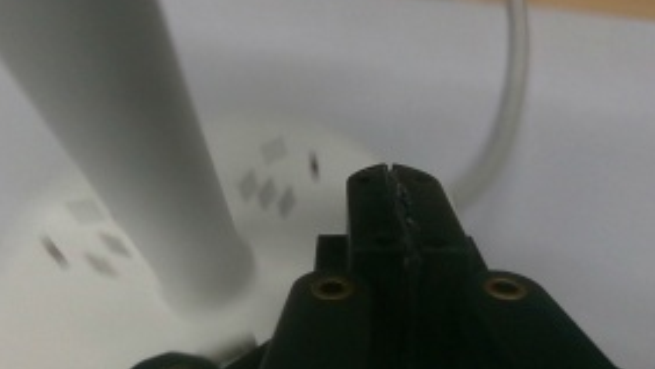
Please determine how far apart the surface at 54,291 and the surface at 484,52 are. About 7.5 inches.
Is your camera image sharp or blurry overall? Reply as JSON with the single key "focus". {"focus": "blurry"}
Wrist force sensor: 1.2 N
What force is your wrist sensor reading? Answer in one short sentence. My wrist force sensor reads 1.2 N.
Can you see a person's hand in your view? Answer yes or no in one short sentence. No, there is no person's hand in view.
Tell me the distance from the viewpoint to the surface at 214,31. About 9.5 inches.
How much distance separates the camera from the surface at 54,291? About 5.0 inches.
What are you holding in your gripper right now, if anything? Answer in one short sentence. I'm not holding anything; my gripper's jaws are closed together with nothing visible between them.
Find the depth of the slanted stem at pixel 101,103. About 2.8 inches.
